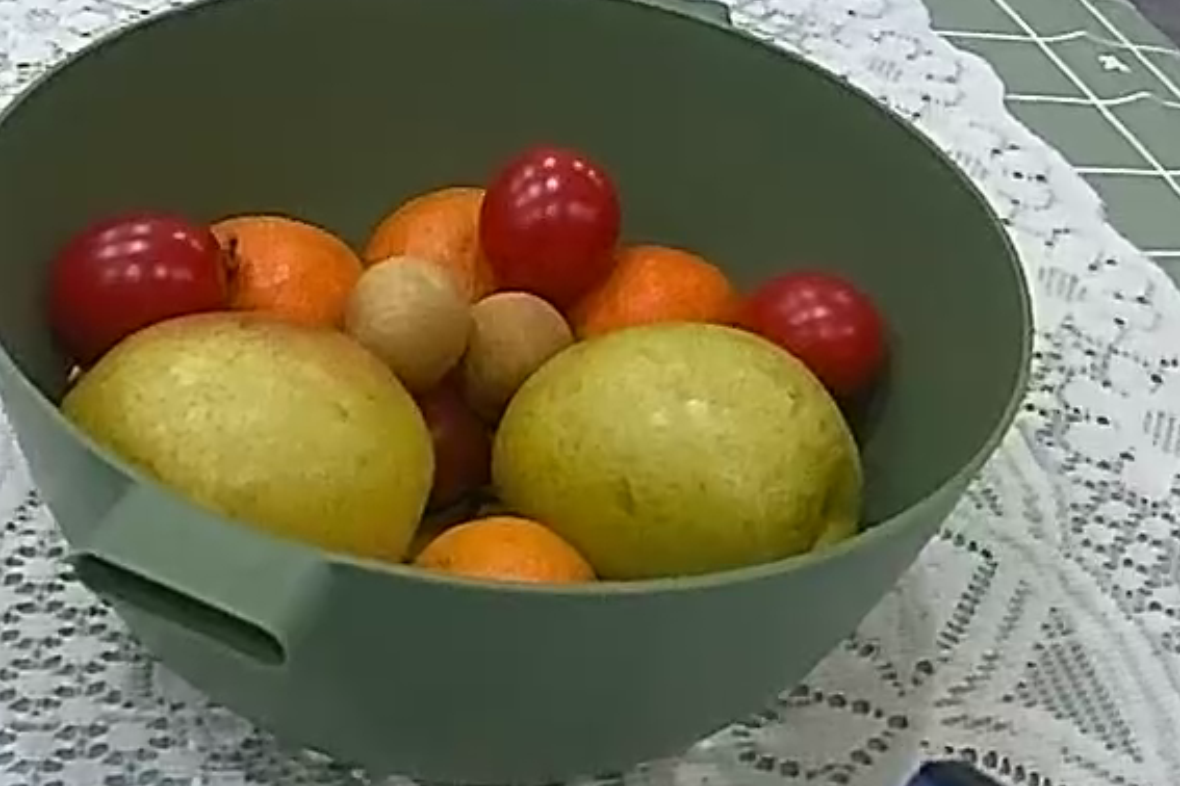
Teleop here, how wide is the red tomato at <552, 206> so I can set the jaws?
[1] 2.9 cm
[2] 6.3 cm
1
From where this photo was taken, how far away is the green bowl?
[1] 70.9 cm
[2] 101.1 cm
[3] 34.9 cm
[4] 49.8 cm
3
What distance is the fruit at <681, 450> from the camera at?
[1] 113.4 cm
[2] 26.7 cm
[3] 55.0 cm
2
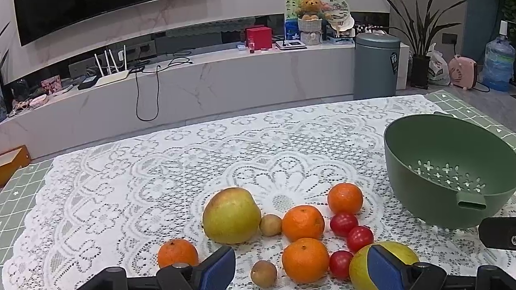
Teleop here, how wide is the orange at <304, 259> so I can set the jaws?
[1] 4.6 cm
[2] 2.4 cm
1
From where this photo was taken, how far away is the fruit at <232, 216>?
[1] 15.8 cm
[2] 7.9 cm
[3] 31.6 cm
3
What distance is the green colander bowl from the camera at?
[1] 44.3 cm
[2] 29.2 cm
1
